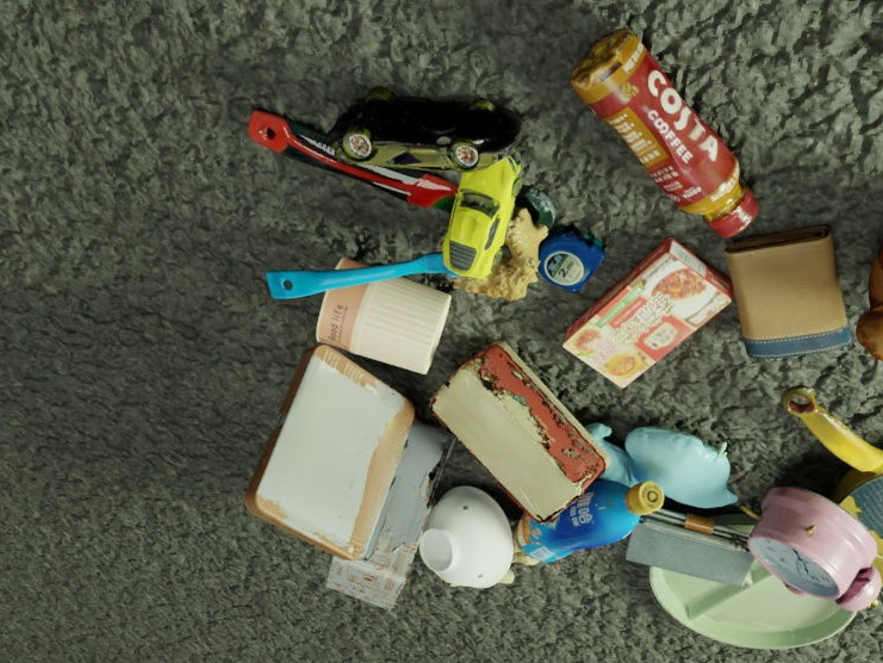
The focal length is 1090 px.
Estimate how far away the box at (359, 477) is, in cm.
109.2
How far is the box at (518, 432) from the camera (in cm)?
105.6
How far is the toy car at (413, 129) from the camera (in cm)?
86.7
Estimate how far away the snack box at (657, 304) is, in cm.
97.6
